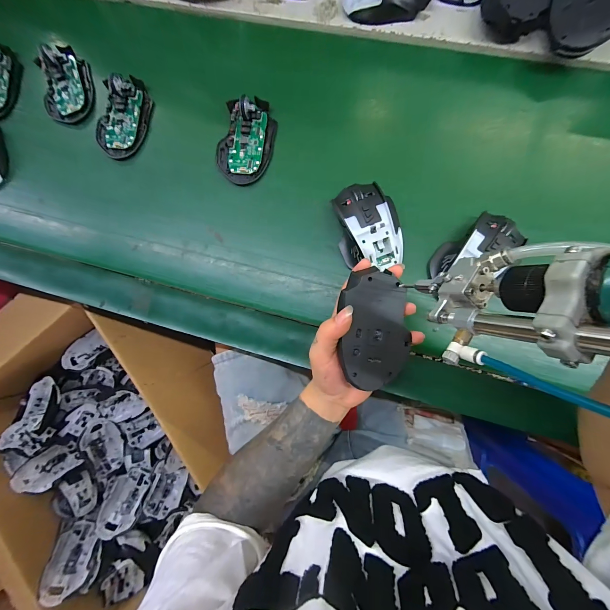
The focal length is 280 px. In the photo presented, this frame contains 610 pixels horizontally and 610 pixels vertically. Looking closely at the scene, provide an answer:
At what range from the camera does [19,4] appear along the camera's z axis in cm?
51.9

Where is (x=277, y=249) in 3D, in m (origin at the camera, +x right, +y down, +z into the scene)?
(-0.036, -0.073, 0.368)

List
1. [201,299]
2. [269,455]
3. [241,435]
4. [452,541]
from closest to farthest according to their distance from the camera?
[452,541] → [269,455] → [201,299] → [241,435]

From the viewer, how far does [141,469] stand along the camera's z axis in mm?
586

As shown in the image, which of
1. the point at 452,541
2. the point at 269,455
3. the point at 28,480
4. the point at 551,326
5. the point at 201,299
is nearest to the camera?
the point at 551,326

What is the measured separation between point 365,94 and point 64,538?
3.269 ft

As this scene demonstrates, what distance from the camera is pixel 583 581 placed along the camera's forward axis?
0.20 metres

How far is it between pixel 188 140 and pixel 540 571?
0.60 metres

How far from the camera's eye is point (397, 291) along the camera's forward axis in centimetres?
27.3

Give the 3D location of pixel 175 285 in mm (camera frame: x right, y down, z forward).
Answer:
(-174, -26, 374)

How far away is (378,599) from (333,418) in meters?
0.14

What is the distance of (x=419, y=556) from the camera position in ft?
0.82

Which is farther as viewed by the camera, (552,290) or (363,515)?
(363,515)

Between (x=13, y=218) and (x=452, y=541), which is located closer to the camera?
(x=452, y=541)

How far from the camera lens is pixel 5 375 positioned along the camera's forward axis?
0.55 m

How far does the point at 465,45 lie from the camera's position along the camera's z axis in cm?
36.7

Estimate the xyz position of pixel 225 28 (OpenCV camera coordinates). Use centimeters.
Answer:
(-12.9, -44.6, 45.0)

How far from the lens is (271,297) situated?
357mm

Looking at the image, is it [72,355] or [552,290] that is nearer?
[552,290]

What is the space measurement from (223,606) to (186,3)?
714 mm

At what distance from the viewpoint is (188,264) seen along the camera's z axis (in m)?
0.37

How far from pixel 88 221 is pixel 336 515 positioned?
1.605 feet

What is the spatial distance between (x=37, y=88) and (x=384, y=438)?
0.76 meters
